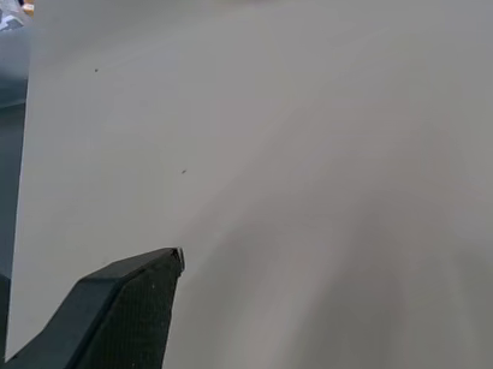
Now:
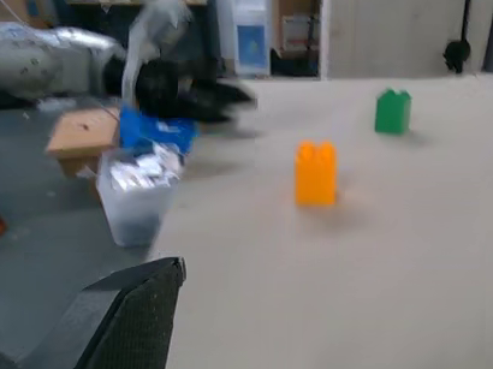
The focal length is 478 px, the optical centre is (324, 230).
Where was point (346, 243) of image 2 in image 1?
[282, 8]
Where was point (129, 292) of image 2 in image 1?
on the gripper
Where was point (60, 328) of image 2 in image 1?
on the gripper
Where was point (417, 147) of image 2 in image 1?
out of view
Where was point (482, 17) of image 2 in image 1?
out of view
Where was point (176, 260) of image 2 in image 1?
on the gripper
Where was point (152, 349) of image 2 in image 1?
on the gripper
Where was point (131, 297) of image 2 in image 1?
on the gripper
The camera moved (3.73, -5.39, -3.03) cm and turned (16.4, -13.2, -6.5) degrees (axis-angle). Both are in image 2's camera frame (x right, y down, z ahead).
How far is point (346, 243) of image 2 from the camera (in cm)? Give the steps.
Match in image 1: (282, 8)
Lens distortion: small
With the camera's turn undone = (282, 8) rotated by (-16.4, 13.2, 6.5) degrees = (408, 160)
Disparity in y = 160 - 243 = -83 px
Pixels from centre = 160 - 230 = -70 px
Depth = (focal length * move down - pixels from centre * move ahead) / disparity = (478 * (-5.39) - (-70) * (-3.03)) / (-83) = (-2576.42 - 212.1) / (-83) = -2788.52 / (-83) = 33.6 cm
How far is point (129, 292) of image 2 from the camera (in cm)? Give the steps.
Match in image 1: it moves with the camera, so can't triangulate
Estimated depth: about 7.8 cm
